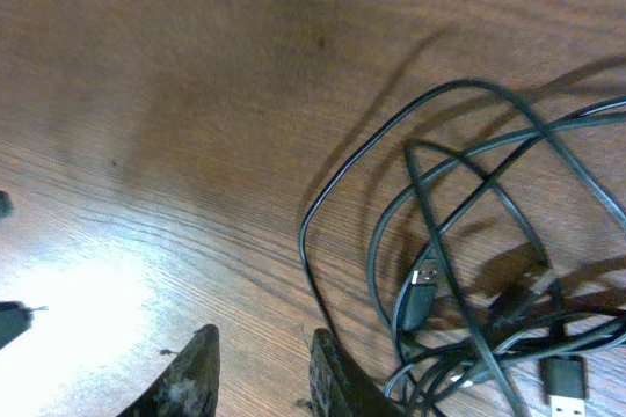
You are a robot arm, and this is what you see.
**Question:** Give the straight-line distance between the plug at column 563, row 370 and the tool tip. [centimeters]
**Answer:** 15.0 centimeters.

